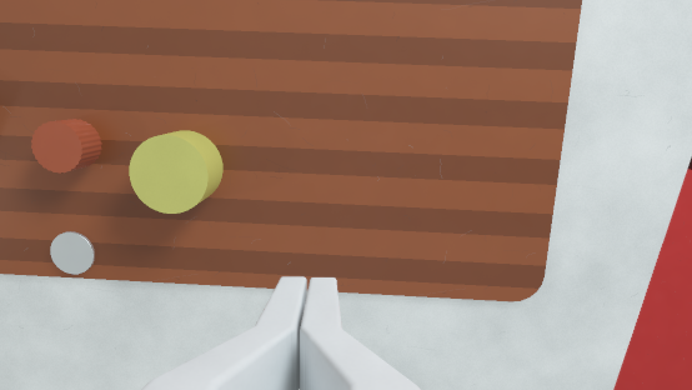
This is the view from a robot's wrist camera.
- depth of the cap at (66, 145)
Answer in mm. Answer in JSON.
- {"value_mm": 244}
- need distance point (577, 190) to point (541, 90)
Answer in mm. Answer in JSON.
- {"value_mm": 57}
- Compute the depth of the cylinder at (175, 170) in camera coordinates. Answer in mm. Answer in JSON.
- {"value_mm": 237}
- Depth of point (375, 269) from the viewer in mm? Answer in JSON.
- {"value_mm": 273}
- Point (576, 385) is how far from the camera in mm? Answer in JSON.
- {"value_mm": 286}
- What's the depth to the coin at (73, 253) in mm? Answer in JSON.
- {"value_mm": 274}
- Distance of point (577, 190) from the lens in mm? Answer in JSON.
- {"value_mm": 262}
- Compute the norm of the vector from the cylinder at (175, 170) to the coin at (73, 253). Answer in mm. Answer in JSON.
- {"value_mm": 91}
